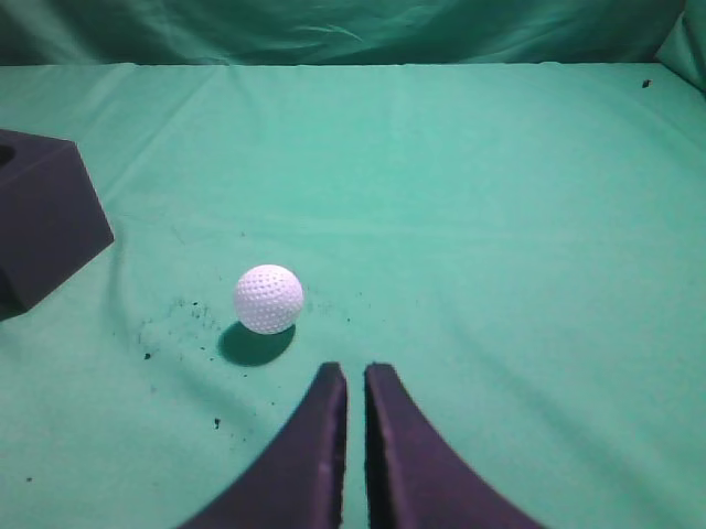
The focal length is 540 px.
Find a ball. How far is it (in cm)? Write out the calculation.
Pixel: (270, 299)
Edge pixels: (234, 300), (303, 300)
Apparent size = 303 - 234 = 69 px
Actual size ≈ 3.8 cm
Depth = focal length × actual size / apparent size = 540 × 3.8 / 69 = 29.7 cm
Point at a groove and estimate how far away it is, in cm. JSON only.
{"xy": [7, 158], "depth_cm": 34.4}
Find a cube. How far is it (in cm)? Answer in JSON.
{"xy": [44, 226], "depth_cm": 33.9}
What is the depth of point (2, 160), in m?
0.344
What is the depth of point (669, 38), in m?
0.599
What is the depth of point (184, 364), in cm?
29.8
